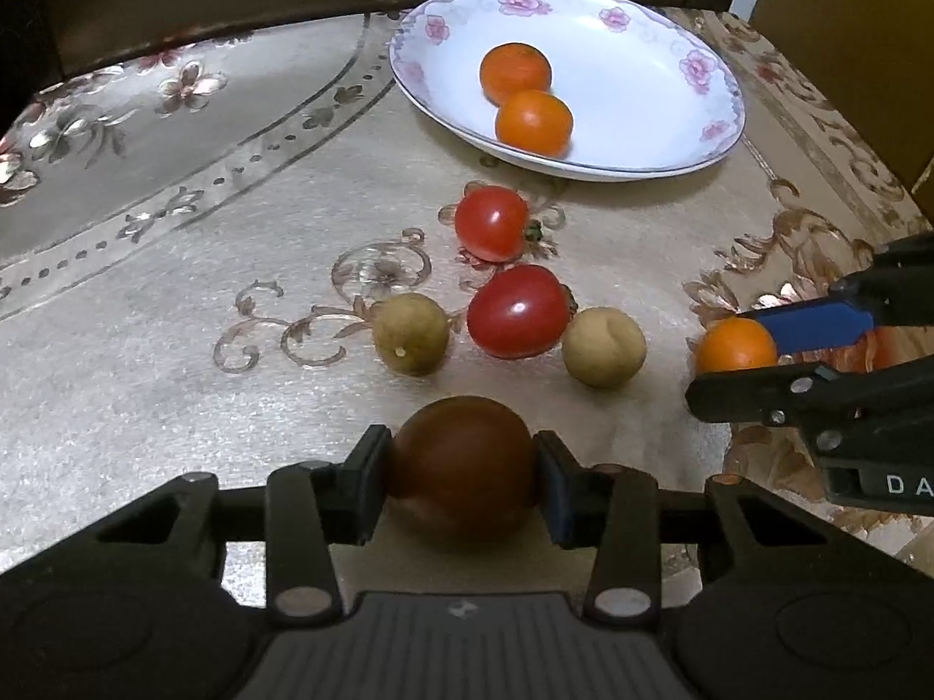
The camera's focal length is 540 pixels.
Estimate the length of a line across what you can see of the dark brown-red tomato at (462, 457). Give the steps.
Real size ≈ 3.7 cm
Opposite edges: (461, 544), (464, 395)
Size in pixels = √((464 - 461)² + (544 - 395)²) = 149 px
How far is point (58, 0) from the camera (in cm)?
21.8
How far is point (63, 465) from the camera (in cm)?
14.6
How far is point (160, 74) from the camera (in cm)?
26.2
